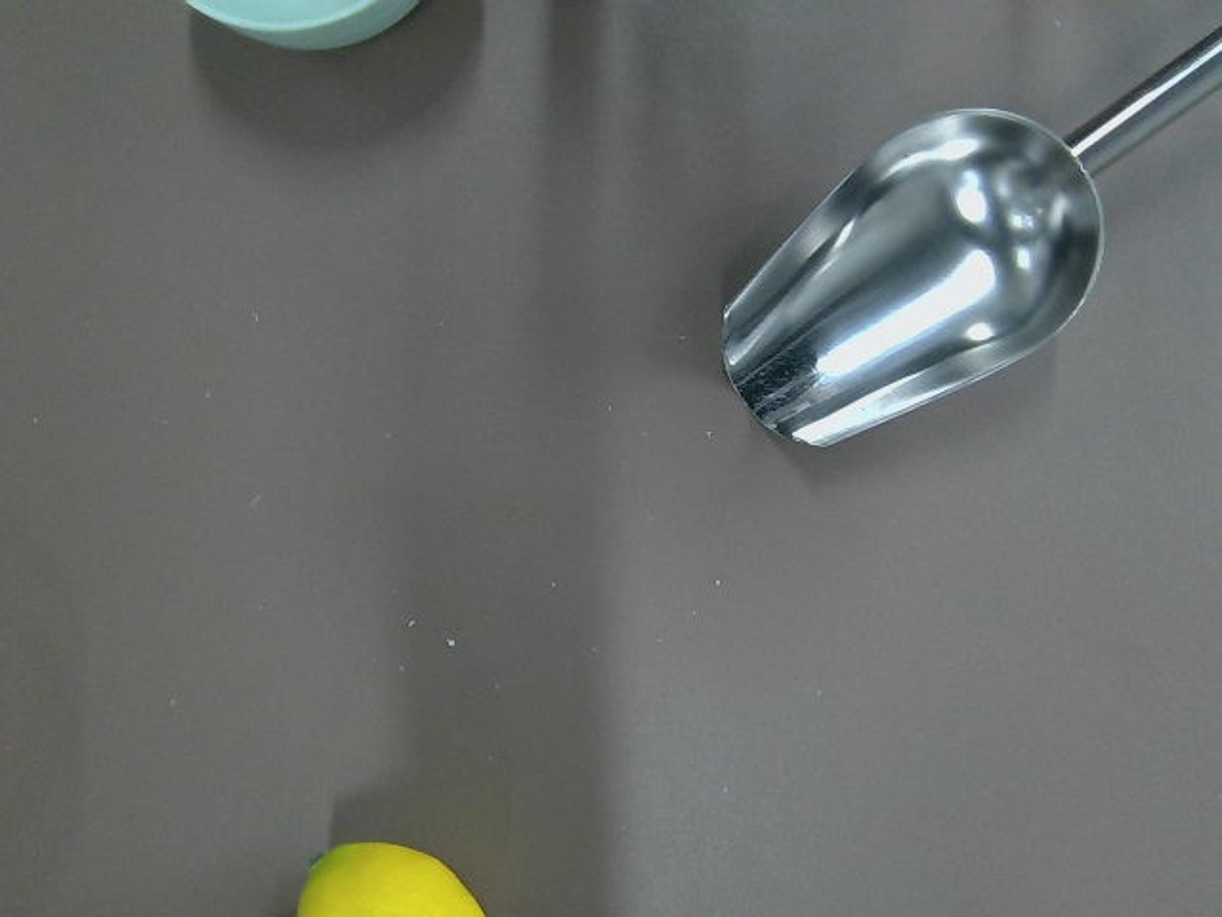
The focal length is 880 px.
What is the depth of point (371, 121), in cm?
39.2
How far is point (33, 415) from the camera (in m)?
0.403
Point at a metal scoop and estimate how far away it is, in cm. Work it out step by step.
Position in the image: (951, 253)
Opposite edges: (933, 119), (1044, 341)
Size in pixels = sqrt((1044 - 933)**2 + (341 - 119)**2) = 248 px
True size ~ 9.5 cm
Depth = focal length * true size / size in pixels = 880 * 9.5 / 248 = 33.7 cm
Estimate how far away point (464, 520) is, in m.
0.384
